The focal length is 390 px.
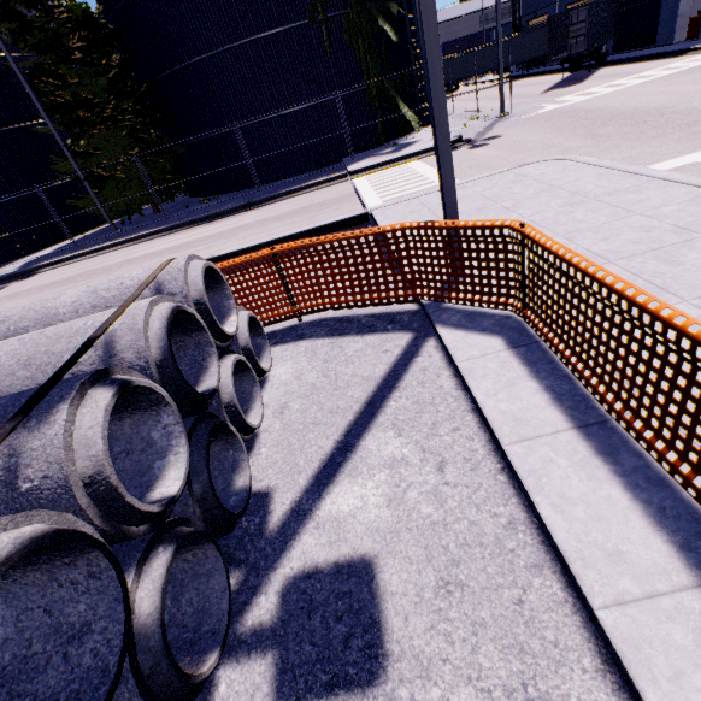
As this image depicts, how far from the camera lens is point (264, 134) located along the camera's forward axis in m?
20.6

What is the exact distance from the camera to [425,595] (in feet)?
8.26

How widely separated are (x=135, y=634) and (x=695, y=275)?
6.09 metres

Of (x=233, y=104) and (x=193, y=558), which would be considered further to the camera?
(x=233, y=104)

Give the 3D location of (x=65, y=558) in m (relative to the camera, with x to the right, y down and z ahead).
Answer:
(-1.35, 0.99, 1.84)

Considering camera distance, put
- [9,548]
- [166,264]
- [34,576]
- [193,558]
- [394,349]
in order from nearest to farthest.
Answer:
[9,548] → [34,576] → [193,558] → [166,264] → [394,349]

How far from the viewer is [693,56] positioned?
821 inches

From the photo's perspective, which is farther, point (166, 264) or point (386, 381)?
point (386, 381)

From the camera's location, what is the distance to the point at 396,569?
2711 millimetres

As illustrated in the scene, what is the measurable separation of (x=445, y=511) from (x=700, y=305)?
11.5 feet

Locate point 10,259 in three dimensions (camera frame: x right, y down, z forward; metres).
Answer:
(-20.14, -5.36, 23.53)

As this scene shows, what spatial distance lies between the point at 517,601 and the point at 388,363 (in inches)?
114

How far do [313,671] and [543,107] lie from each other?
960 inches

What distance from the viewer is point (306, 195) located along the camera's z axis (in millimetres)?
16537

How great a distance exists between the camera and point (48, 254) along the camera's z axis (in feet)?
70.4

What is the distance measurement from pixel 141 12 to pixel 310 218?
52.3ft

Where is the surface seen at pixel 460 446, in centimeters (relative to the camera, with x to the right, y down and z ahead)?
(100, 87, 345)

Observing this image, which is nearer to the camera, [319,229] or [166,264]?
[166,264]

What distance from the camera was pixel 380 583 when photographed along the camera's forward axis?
8.73 feet

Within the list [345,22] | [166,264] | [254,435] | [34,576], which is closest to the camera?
[34,576]

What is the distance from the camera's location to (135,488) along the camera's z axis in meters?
2.70

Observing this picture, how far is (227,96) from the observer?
65.5 ft

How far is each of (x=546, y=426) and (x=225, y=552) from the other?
9.46 feet
